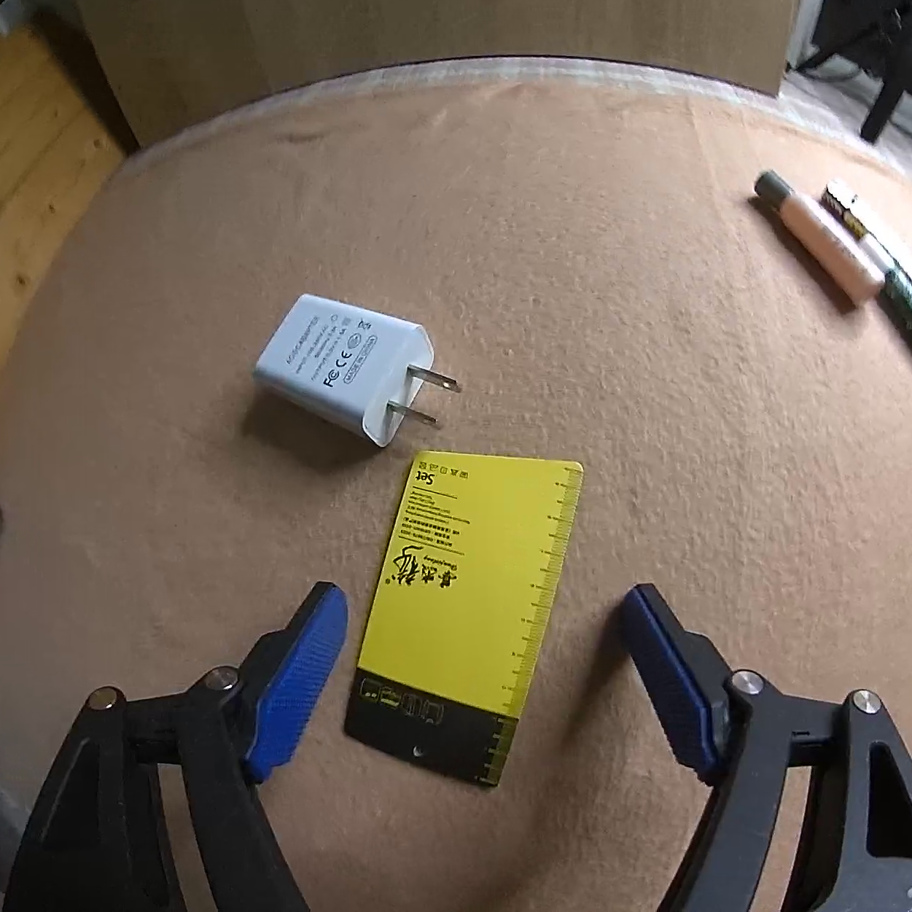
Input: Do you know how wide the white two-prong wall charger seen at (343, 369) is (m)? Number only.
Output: 0.035
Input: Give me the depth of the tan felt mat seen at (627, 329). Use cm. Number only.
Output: 13.7
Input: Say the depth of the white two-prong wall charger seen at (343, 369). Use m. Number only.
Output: 0.119
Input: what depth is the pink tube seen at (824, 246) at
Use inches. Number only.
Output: 4.9
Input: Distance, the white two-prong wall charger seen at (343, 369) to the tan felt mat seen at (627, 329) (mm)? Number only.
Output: 90
